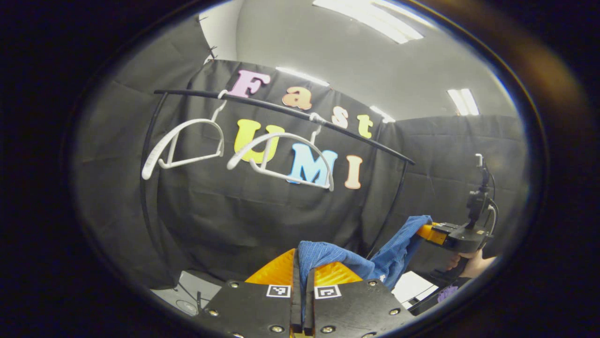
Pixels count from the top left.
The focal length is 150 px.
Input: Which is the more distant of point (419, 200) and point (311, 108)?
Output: point (311, 108)
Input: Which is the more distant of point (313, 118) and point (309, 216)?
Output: point (309, 216)
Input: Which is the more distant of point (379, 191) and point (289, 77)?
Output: point (379, 191)
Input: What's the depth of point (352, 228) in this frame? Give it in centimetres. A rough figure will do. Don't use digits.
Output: one hundred thirty centimetres
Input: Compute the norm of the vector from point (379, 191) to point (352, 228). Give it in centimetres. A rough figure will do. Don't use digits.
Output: forty-eight centimetres
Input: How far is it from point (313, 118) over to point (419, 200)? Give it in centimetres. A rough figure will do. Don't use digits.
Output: one hundred eleven centimetres
